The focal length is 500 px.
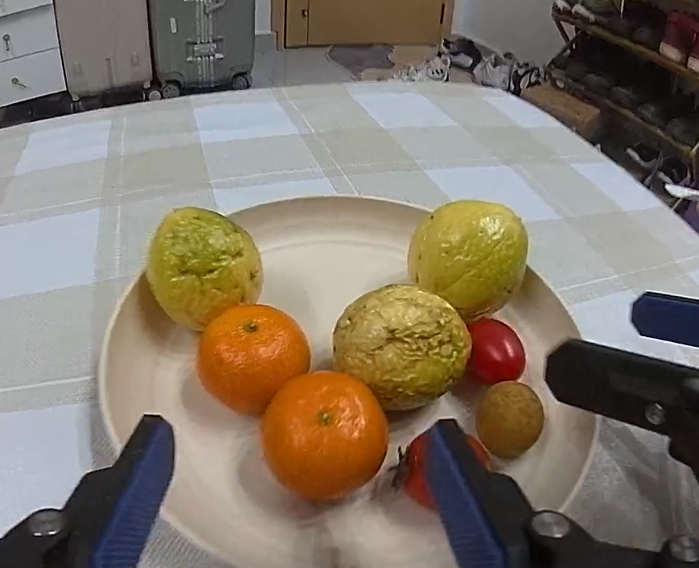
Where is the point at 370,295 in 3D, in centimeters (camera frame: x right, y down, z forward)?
(0.9, 0.5, 20.9)

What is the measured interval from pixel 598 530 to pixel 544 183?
31.7 centimetres

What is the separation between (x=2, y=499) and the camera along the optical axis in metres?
0.16

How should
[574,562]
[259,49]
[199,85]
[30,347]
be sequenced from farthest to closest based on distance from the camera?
[259,49], [199,85], [30,347], [574,562]

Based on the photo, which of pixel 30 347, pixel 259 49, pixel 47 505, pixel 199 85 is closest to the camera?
pixel 47 505

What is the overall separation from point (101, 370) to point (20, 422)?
0.06 meters

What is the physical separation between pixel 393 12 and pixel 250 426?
10.743 feet

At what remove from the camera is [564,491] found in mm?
171

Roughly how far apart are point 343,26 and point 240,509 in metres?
3.18

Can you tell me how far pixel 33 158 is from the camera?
38.1 cm

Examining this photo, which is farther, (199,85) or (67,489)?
(199,85)

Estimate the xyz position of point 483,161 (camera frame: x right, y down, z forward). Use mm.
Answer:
(124, -112, 435)

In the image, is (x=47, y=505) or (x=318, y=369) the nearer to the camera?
(x=47, y=505)

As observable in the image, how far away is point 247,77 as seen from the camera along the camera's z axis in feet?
6.56

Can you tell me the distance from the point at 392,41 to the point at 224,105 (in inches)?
116.46

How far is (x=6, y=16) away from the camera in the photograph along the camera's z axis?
4.332 ft

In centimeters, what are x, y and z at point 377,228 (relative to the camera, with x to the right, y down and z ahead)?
(1.8, -3.5, 30.6)

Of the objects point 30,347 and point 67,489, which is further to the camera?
point 30,347

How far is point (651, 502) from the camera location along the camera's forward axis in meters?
0.19

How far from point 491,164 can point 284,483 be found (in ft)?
1.15

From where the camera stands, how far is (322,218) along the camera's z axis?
0.992ft

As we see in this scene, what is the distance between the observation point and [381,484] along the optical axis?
0.638 ft

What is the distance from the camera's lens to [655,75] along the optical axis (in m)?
1.55
